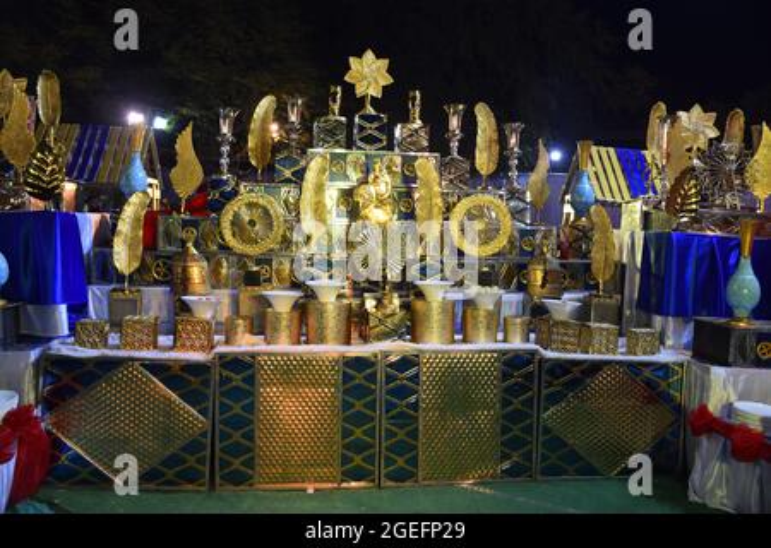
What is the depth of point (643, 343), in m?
3.822
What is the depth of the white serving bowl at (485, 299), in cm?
383.2
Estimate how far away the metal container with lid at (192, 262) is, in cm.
406.6
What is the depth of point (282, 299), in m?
3.676
